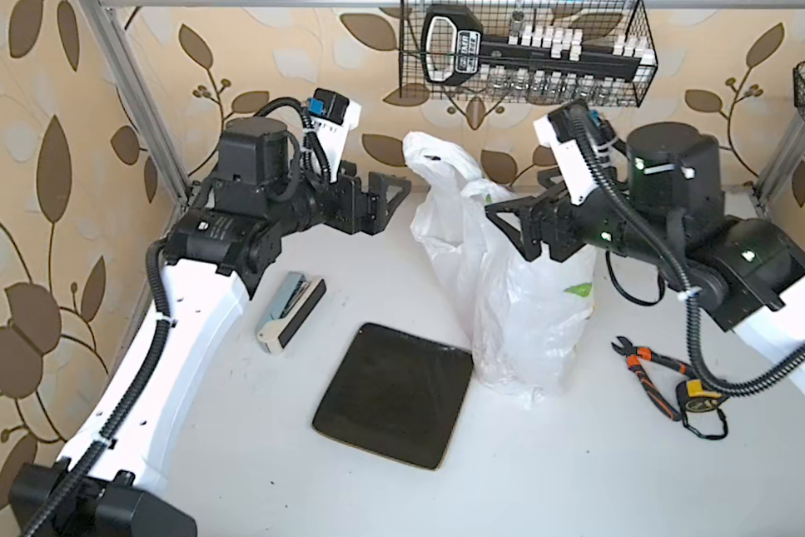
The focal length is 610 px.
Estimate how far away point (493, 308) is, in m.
0.82
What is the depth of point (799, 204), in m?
1.18
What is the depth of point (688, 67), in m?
1.05
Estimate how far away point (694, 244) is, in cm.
50.4
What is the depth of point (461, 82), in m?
0.91
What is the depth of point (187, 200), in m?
1.26
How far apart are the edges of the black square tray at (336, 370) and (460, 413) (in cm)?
20.6
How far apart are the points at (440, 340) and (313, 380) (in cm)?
21.1
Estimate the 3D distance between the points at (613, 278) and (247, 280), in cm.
35.5
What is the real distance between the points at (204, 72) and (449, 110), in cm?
43.7
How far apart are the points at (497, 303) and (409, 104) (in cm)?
47.8
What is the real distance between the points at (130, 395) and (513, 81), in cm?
66.6
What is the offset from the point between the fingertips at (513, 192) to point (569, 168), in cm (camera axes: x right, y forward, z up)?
4.8, -6.5, 1.8
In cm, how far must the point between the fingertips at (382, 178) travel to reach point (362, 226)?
9.4
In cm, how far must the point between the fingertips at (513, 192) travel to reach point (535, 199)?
10.1
